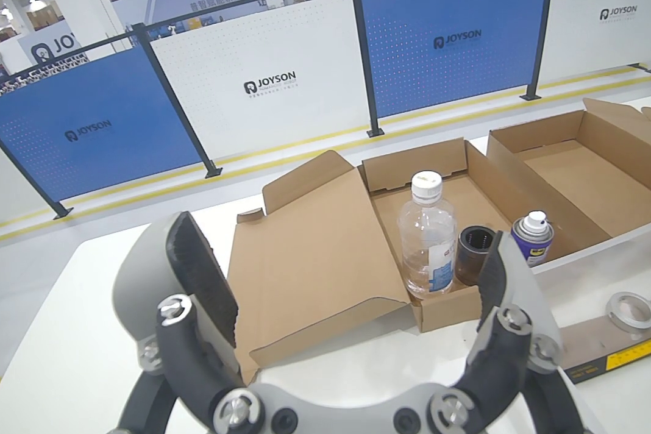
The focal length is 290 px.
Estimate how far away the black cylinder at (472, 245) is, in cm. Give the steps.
Real size ≈ 7.9 cm
Edge pixels: (459, 280), (480, 226)
Size in pixels = √((480 - 459)² + (280 - 226)²) = 58 px
Depth = focal length · real size / size in pixels = 290 · 7.9 / 58 = 39.5 cm
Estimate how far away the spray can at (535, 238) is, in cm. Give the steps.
Real size ≈ 5.2 cm
Edge pixels: (524, 217), (545, 256)
Size in pixels = √((545 - 524)² + (256 - 217)²) = 44 px
Depth = focal length · real size / size in pixels = 290 · 5.2 / 44 = 34.3 cm
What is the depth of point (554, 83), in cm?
254.5
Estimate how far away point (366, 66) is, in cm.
224.7
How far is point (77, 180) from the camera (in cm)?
240.5
